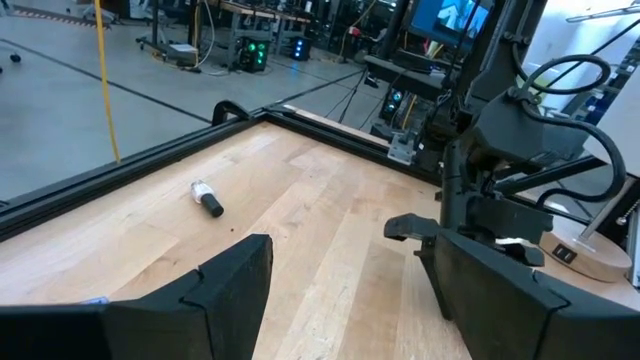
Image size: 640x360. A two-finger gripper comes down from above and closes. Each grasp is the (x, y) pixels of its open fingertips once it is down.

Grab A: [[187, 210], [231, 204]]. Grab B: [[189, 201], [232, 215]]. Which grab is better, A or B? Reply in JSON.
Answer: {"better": "A", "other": "slips"}

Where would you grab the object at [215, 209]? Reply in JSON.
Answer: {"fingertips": [[188, 204], [220, 197]]}

